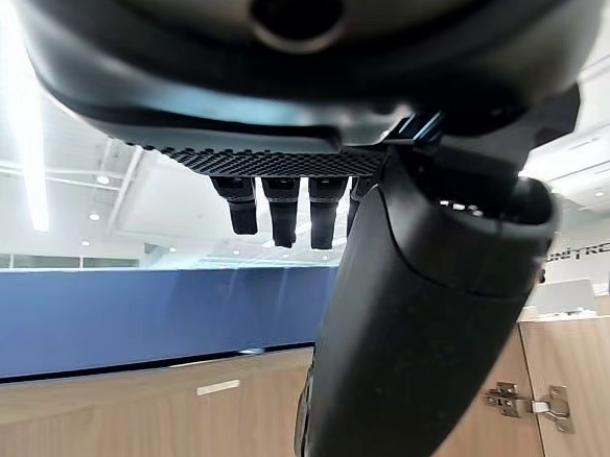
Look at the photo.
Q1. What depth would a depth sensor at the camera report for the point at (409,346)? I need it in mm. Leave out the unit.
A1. 60

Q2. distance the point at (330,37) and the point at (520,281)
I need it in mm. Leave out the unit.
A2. 49

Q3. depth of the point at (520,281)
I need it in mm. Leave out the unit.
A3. 53

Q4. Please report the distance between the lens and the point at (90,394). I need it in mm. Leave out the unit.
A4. 163

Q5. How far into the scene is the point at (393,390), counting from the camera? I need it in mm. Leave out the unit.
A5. 65

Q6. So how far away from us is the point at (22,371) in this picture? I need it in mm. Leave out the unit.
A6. 136

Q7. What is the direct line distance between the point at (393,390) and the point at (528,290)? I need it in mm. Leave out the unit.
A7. 32

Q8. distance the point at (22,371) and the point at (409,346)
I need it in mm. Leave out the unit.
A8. 165

